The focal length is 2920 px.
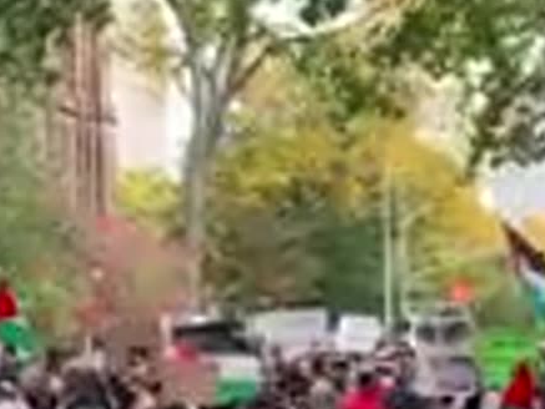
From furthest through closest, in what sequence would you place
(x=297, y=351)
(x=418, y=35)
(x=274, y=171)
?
(x=274, y=171)
(x=297, y=351)
(x=418, y=35)

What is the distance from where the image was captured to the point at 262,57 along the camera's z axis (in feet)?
128

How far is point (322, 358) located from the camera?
34.3m

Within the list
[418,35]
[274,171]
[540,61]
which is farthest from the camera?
[274,171]

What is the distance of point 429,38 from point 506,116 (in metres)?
12.0

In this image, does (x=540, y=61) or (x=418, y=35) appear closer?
(x=418, y=35)

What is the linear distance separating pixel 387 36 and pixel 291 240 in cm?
5629

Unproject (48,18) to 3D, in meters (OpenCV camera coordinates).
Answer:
(-1.51, -1.25, 19.70)

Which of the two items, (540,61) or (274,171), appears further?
(274,171)

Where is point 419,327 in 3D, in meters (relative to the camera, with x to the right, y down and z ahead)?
(1.97, 1.64, 39.05)

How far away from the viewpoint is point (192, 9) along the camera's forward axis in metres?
30.0

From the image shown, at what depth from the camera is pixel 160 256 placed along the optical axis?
75.0 m

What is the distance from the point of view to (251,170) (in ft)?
256

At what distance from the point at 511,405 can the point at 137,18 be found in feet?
135

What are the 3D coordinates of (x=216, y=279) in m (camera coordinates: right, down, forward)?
(-1.53, 2.05, 79.43)

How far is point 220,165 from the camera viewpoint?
78.2 m

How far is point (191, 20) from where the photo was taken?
44.2 metres

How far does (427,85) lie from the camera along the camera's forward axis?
103 feet

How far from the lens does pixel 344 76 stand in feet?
81.5

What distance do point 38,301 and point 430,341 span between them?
567 inches

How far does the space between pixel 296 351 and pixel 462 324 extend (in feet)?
49.3

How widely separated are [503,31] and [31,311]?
23.1m

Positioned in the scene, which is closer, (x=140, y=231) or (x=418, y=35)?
(x=418, y=35)
